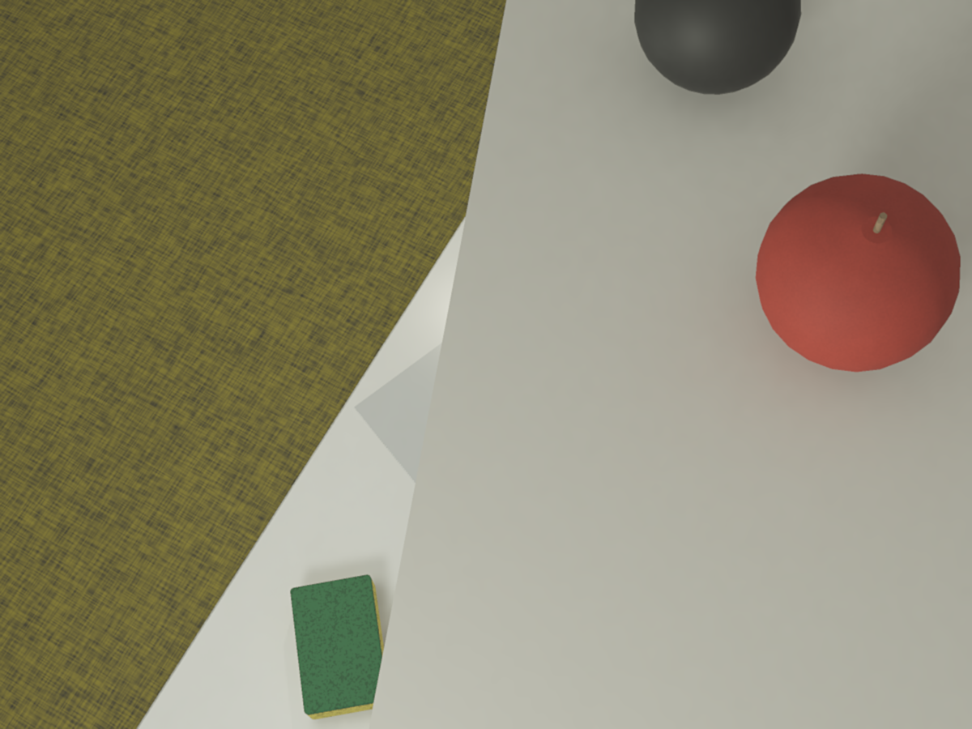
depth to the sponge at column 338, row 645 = 115 cm
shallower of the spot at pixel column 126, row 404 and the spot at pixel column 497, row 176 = the spot at pixel column 497, row 176
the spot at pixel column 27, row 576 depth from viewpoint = 187 cm
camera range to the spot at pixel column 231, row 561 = 186 cm
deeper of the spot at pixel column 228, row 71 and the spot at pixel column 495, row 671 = the spot at pixel column 228, row 71
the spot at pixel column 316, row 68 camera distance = 216 cm
